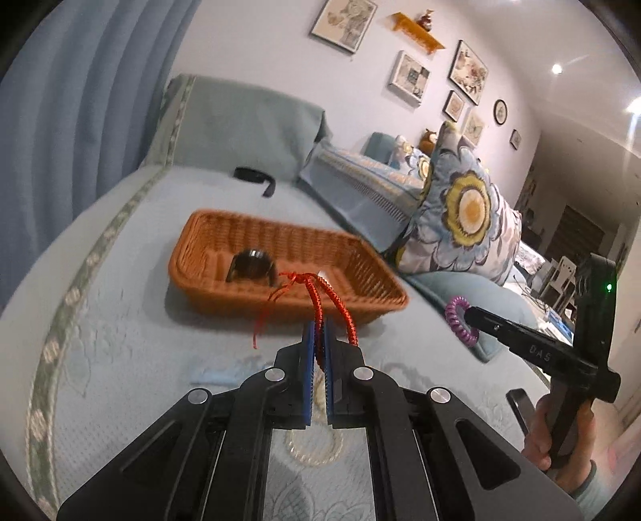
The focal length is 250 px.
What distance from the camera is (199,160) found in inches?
36.42

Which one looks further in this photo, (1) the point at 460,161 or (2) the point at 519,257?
(2) the point at 519,257

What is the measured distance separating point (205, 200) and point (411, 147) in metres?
1.21

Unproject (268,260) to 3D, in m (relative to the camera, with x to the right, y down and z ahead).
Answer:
(-0.063, -0.006, 0.297)

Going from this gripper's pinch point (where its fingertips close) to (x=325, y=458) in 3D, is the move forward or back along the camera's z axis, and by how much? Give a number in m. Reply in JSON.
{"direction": "forward", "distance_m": 0.028}

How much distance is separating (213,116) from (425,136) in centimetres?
143.7

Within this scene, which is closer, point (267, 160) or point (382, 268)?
point (382, 268)

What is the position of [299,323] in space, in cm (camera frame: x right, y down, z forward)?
(-2.5, 7.1, 29.8)

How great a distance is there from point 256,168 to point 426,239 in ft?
2.79

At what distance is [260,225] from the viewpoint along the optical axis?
14.92 inches

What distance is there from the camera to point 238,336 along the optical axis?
248 mm

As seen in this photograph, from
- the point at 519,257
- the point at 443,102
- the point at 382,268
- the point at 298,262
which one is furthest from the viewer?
the point at 519,257

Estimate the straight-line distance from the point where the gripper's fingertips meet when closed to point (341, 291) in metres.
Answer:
0.25

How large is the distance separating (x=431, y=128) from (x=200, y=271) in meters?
1.91

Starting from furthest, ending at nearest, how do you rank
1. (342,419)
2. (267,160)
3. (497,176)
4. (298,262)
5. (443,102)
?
(497,176) > (443,102) > (267,160) > (298,262) > (342,419)

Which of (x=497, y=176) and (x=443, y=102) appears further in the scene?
(x=497, y=176)

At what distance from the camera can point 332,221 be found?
0.80 meters

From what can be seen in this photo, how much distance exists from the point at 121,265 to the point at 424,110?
192.2 centimetres

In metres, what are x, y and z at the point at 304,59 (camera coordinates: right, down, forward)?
(-0.086, -1.124, 0.998)

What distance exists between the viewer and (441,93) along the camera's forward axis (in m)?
1.37

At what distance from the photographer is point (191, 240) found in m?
0.27

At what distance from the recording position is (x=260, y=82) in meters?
1.00

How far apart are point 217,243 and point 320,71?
4.193 feet

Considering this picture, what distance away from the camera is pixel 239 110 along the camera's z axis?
3.023ft

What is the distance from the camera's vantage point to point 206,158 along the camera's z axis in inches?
36.97

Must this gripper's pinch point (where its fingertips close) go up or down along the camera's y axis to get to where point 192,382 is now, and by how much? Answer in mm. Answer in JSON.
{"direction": "down", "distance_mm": 70}

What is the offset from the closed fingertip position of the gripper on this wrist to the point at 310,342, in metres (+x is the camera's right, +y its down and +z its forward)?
(-0.004, -0.002, -0.030)
